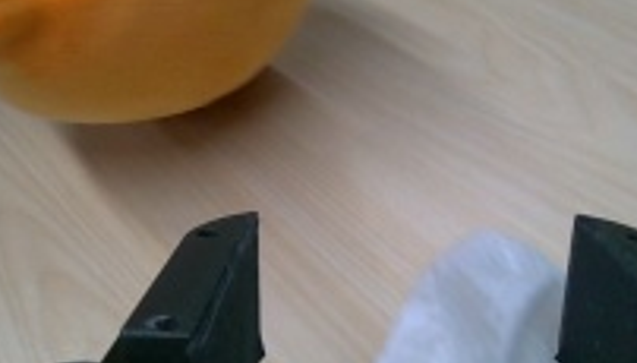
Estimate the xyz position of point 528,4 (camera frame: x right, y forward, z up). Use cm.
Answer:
(8.5, 27.6, 7.1)

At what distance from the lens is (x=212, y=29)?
20.4cm

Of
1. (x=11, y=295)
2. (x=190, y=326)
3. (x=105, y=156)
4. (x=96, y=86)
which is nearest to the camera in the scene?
(x=190, y=326)

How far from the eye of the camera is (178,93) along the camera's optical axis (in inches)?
8.52

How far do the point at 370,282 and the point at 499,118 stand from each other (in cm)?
7.8

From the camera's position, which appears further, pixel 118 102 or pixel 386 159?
pixel 386 159

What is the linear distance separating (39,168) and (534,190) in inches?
7.11

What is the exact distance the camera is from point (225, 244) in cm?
9.3

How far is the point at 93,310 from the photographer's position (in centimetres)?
21.1

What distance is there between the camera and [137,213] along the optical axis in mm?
237

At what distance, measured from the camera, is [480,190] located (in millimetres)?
213

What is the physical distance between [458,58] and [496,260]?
13.6 centimetres

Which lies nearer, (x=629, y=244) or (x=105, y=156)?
(x=629, y=244)

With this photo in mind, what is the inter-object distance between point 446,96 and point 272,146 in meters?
0.07

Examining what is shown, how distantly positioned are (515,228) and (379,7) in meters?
0.13

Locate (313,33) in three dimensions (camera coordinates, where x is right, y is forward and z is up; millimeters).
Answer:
(-2, 292, 62)

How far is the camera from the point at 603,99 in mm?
230

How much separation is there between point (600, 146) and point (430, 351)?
4.38 inches

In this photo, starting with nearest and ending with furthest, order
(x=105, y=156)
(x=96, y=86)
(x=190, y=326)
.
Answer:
(x=190, y=326)
(x=96, y=86)
(x=105, y=156)

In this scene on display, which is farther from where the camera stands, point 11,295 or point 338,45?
point 338,45

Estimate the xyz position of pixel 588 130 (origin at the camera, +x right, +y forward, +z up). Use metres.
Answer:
(0.088, 0.221, 0.016)

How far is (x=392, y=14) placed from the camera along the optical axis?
0.29 m

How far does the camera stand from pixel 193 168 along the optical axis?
0.809 feet
